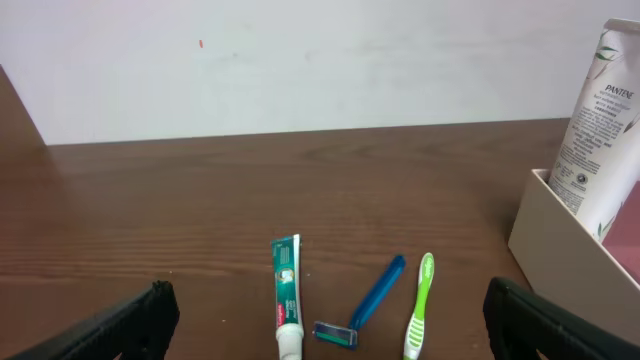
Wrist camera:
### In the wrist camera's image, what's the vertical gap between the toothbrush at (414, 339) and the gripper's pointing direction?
14.7 centimetres down

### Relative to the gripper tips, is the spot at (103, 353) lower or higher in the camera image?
Lower

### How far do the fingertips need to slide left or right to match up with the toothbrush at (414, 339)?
7.1 centimetres to the right

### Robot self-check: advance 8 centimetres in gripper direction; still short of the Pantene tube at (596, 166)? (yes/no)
Yes

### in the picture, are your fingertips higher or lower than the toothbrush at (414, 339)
Higher

